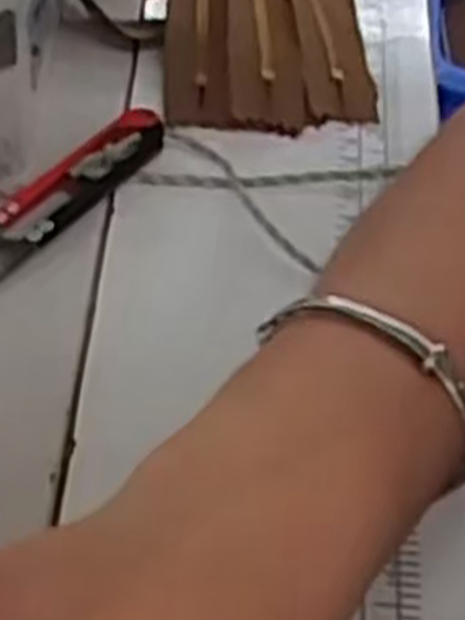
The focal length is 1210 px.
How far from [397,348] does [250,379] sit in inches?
1.38

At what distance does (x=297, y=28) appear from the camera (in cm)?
44.7

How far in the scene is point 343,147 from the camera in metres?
0.422

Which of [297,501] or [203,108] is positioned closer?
[297,501]

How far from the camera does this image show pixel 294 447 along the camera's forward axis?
26.1cm

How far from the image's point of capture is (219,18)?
1.462 ft

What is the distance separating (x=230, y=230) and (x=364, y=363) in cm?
11.6

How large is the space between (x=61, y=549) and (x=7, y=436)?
8.4 centimetres

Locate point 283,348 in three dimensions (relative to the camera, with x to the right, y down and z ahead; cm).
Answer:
(1.2, 0.9, 28.9)

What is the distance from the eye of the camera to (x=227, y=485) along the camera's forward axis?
25.2 centimetres

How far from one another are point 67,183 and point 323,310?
0.441 feet

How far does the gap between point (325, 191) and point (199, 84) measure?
0.211 feet

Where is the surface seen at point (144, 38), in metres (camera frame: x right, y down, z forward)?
(-0.032, -0.099, 0.448)

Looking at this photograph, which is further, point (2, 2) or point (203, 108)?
point (203, 108)

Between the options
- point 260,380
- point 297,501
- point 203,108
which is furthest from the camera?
point 203,108

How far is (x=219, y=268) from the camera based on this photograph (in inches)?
14.90

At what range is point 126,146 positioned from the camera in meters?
0.406

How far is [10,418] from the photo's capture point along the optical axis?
0.336 meters

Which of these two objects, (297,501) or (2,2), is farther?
(2,2)

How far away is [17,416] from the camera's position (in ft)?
1.104

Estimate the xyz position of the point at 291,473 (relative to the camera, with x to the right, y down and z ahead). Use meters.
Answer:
(0.012, 0.035, 0.254)

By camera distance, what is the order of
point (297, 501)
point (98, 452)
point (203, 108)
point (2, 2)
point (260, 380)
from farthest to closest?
point (203, 108) → point (2, 2) → point (98, 452) → point (260, 380) → point (297, 501)

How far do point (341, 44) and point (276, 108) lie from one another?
0.046 m
